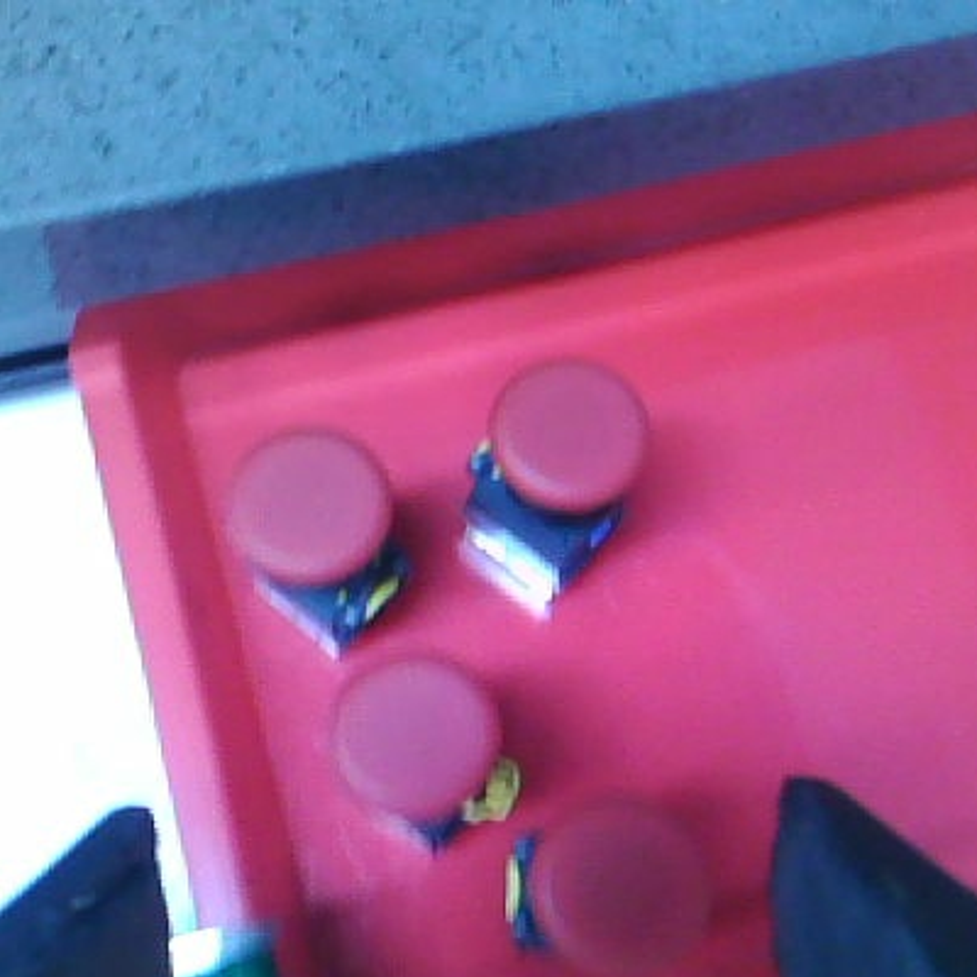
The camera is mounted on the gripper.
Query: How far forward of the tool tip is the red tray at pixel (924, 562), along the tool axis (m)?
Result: 0.235 meters
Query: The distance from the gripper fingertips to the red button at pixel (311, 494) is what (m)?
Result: 0.165 meters
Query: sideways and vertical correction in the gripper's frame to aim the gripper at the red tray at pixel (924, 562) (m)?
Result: 0.132 meters to the right and 0.055 meters down
